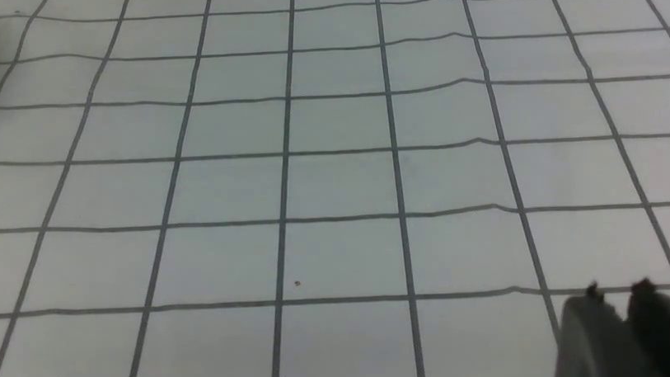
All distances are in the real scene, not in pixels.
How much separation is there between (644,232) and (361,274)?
0.351ft

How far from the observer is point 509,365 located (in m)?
0.245

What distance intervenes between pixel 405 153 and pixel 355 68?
6.7cm

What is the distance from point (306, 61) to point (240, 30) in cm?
4.9

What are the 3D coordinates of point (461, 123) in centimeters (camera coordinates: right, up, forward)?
(5.6, 2.9, 33.1)

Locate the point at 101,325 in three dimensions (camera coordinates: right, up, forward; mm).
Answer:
(-82, -48, 265)

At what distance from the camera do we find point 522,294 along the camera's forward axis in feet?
0.868

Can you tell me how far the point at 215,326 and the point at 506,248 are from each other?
0.361 ft

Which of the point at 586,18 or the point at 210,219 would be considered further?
the point at 586,18

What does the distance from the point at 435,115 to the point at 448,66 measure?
0.124ft

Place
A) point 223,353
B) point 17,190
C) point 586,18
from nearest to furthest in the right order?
point 223,353
point 17,190
point 586,18

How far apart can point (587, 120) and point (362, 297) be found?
0.447 feet

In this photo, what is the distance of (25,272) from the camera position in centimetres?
28.4

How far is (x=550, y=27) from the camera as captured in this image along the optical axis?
0.381 metres

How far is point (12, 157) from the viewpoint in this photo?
33.2 centimetres

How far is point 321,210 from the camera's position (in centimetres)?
29.8

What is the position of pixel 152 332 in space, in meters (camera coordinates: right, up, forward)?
(-0.064, -0.050, 0.262)

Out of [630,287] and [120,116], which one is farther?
[120,116]

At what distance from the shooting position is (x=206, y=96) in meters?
0.356

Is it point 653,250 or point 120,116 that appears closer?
point 653,250

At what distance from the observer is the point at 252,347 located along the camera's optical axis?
25.5cm

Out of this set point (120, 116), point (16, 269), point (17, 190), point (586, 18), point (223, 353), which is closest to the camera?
point (223, 353)

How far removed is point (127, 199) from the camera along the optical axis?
30.9 cm
